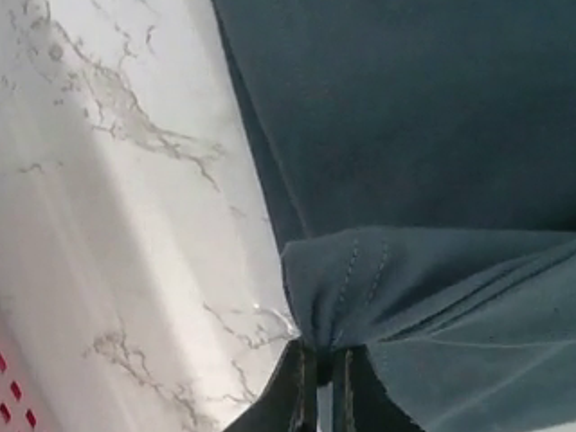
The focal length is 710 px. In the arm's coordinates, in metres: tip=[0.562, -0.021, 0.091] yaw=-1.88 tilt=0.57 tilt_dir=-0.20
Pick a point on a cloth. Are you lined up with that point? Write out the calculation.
Cloth: at (566, 78)
Where the gripper would land: (344, 249)
Offset right in the picture ≈ 0.061 m
Offset up in the picture ≈ 0.051 m
Picture right, in the arm's axes = (cos(yaw), sin(yaw)) = (cos(-1.88), sin(-1.88)) = (-0.304, -0.953)
Picture up, in the arm's axes = (-sin(yaw), cos(yaw)) = (0.953, -0.304)
Move = offset right × picture right + offset up × picture up = 0.061 × (-0.304, -0.953) + 0.051 × (0.953, -0.304) = (0.030, -0.074) m
New position = tip + move = (0.562, -0.021) + (0.030, -0.074) = (0.592, -0.095) m
Distance to move = √(0.030² + (-0.074)²) = 0.080 m
Lined up (within 0.02 m)? 0.080 ≥ 0.02, so no
